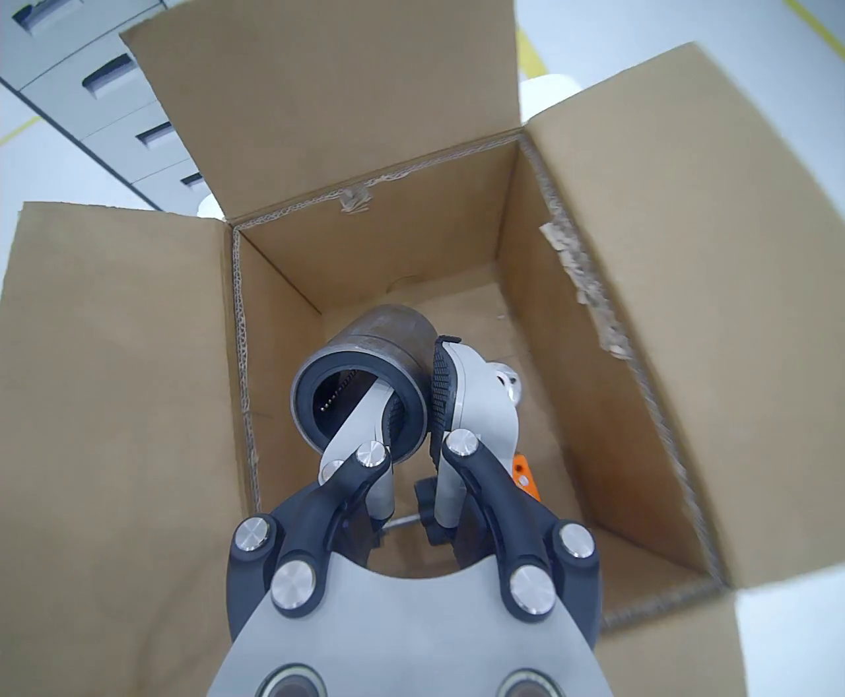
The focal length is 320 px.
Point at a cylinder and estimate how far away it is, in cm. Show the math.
Location: (388, 342)
Edges: (296, 374), (430, 387)
Size in the image = √((430 − 296)² + (387 − 374)²) = 135 px
Actual size ≈ 4.9 cm
Distance from the camera = focal length × actual size ÷ size in the image = 320 × 4.9 ÷ 135 = 11.6 cm
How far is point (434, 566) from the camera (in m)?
0.294
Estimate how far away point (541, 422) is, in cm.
31.6
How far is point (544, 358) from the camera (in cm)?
30.2
